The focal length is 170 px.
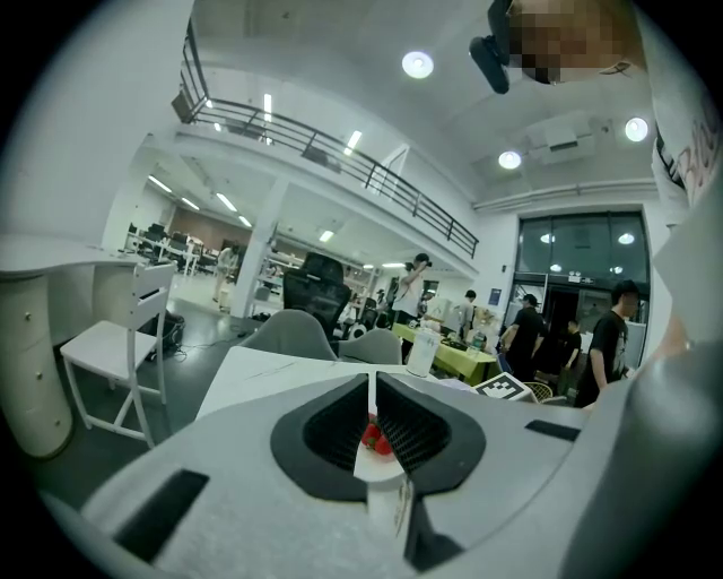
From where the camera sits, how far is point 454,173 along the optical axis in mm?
4169

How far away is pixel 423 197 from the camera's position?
3917mm

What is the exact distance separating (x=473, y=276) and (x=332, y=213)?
4.46 meters

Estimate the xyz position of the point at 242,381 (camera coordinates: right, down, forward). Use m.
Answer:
(-0.257, 0.189, 0.283)

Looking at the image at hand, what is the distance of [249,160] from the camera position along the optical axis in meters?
2.09

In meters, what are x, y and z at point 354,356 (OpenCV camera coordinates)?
(-0.092, 0.479, 1.181)

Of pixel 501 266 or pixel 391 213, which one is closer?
pixel 391 213

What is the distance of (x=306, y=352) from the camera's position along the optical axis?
85.2cm

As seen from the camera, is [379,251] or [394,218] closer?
[394,218]

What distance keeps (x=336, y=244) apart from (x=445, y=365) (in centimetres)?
448.1

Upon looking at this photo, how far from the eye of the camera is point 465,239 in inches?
183.67

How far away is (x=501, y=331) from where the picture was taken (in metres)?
3.92

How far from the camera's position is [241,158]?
2.03m

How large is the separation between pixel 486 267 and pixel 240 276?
607.2 centimetres

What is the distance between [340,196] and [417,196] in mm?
2115

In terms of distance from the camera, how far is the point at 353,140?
4.30 metres

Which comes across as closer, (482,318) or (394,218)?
(394,218)
